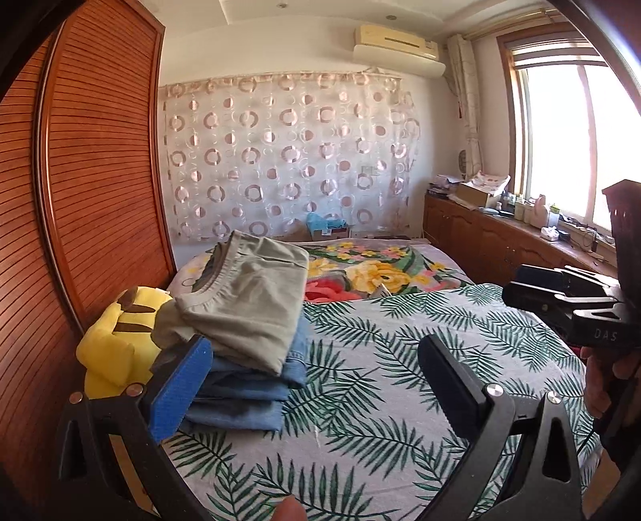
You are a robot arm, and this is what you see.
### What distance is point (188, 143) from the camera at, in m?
~1.640 meters.

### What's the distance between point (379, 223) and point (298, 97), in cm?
~128.2 centimeters.

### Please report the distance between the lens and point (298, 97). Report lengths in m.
~1.624 meters.

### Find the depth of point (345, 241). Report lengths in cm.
~148.0 centimeters.

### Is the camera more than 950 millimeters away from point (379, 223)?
Yes.

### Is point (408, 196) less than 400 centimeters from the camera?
Yes.

